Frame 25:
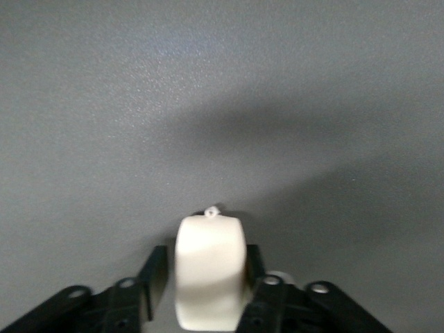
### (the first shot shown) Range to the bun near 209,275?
129 millimetres

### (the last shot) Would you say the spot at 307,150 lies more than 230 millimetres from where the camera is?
No

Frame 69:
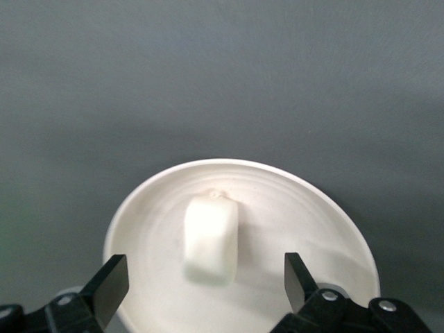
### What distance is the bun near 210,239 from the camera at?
187 millimetres

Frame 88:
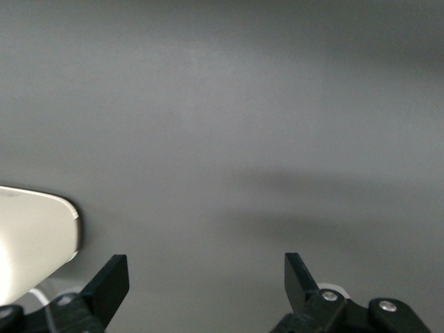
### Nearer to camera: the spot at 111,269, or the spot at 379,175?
The spot at 111,269

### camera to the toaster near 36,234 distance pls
403 millimetres

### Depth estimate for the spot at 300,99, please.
430 millimetres

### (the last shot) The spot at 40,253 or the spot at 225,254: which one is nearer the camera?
The spot at 40,253

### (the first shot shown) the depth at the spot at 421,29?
135 millimetres

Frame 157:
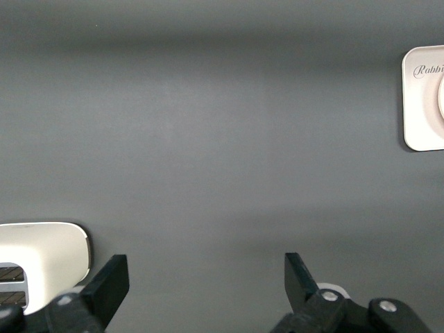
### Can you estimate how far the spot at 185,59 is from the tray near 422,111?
527 millimetres

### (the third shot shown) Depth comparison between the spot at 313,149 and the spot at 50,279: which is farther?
The spot at 50,279

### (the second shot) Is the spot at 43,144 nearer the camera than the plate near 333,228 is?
No

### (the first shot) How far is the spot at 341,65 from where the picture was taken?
140 millimetres

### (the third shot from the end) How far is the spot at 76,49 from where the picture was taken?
196 millimetres

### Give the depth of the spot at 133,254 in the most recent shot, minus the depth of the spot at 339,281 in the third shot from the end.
397 millimetres

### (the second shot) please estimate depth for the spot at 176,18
177 millimetres

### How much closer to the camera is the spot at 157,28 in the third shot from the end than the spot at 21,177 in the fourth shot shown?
396 millimetres

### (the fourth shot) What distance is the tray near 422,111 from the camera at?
583 millimetres

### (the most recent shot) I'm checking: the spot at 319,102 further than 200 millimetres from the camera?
Yes

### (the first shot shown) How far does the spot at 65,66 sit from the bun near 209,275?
133 millimetres

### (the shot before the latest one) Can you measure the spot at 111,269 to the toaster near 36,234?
358 millimetres

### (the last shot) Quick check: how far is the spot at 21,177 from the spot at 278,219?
566 millimetres

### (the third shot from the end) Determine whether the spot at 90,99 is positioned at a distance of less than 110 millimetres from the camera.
No

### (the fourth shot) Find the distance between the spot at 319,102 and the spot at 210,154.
262 millimetres

